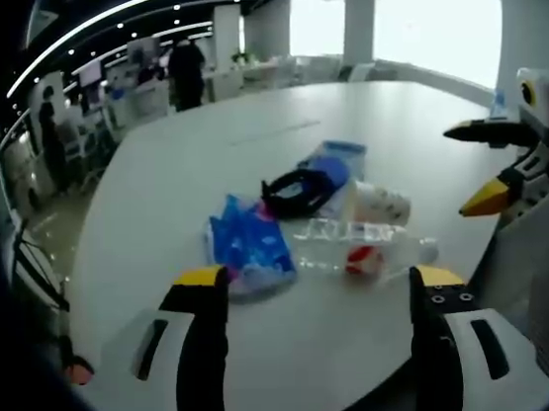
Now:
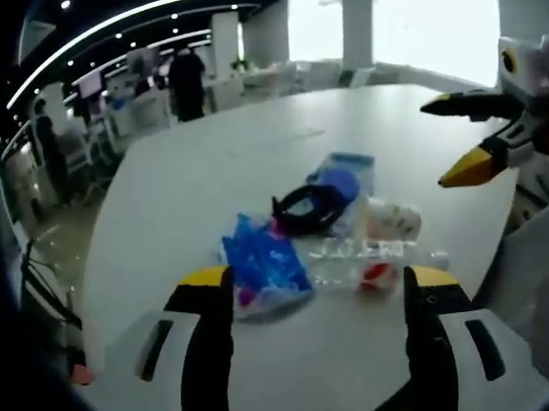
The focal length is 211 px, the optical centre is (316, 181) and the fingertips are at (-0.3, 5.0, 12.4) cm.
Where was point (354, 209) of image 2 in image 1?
[343, 194]
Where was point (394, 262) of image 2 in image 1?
[380, 246]
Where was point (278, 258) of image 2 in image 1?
[267, 242]
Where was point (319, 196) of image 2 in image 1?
[308, 180]
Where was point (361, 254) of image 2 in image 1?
[346, 236]
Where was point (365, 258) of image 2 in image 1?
[350, 240]
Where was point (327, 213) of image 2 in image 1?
[315, 197]
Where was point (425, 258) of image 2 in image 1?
[414, 244]
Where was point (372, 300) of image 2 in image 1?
[357, 285]
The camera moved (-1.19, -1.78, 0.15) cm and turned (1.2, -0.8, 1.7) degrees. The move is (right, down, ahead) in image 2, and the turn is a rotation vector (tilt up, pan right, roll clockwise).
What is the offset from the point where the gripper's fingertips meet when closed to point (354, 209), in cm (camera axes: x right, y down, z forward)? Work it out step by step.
In image 1: (343, 194)
Lens distortion: too large to triangulate
Depth ≈ 34.3 cm
Right of the camera ≈ 6.3 cm
Down from the camera ≈ 4.8 cm
From the fingertips = (right, down, depth) - fingertips = (6.3, 4.8, 34.3) - (-0.3, 5.0, 12.4) = (6.6, -0.2, 21.9) cm
Between the fingers? no
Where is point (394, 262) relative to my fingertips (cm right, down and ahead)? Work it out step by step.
In image 1: (380, 246)
Lens distortion: too large to triangulate
Depth ≈ 20.6 cm
Right of the camera ≈ 8.4 cm
Down from the camera ≈ 8.9 cm
From the fingertips = (right, down, depth) - fingertips = (8.4, 8.9, 20.6) - (-0.3, 5.0, 12.4) = (8.7, 3.9, 8.2) cm
Between the fingers? no
